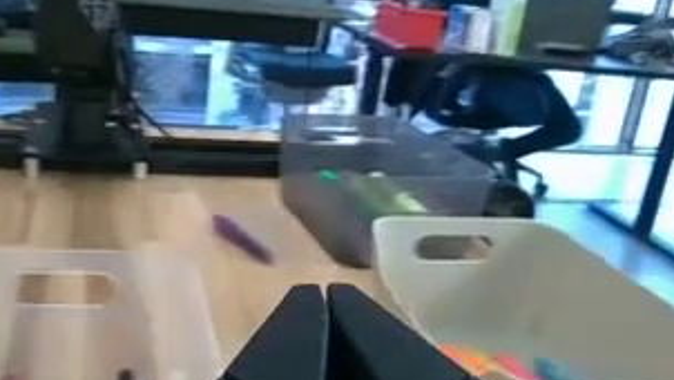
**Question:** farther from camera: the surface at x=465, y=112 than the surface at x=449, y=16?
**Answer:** Yes.

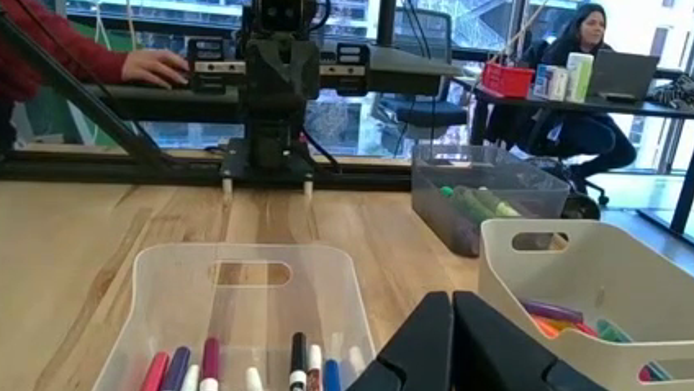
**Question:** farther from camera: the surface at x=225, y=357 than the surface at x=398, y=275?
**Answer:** No.

